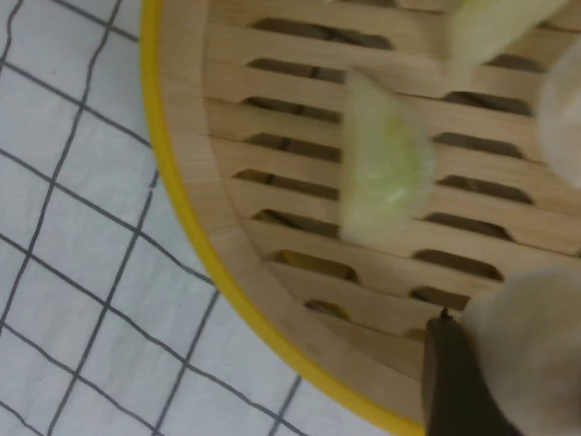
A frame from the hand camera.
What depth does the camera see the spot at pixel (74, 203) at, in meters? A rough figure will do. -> 0.27 meters.
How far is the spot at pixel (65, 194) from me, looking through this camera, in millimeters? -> 275 millimeters.
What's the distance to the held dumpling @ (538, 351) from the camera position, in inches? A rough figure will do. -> 4 inches.
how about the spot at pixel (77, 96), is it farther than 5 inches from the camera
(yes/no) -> Yes.
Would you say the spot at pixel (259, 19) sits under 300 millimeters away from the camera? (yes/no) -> Yes.
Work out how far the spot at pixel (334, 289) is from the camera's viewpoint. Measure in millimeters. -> 207 millimeters.
